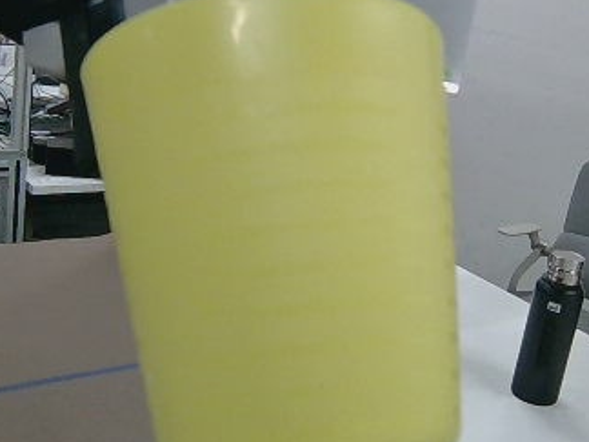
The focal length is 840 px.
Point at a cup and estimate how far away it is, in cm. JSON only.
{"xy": [271, 117], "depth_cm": 14.5}
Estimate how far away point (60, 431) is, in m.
0.821
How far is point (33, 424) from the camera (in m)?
0.824
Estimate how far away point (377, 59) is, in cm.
15.4
